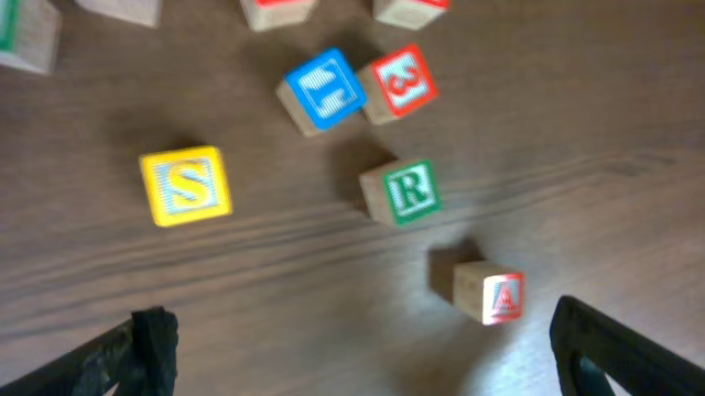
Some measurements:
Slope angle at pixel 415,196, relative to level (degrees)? roughly 5°
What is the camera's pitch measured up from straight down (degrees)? roughly 20°
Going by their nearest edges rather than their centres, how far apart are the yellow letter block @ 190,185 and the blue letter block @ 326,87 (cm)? roughly 4.4 centimetres
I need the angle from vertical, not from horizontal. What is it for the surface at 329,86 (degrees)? roughly 89°
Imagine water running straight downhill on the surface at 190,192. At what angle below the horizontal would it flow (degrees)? roughly 2°
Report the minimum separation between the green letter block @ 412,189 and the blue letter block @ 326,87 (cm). roughly 3.6 centimetres
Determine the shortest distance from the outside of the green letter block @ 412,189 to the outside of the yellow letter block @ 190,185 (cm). roughly 7.8 centimetres
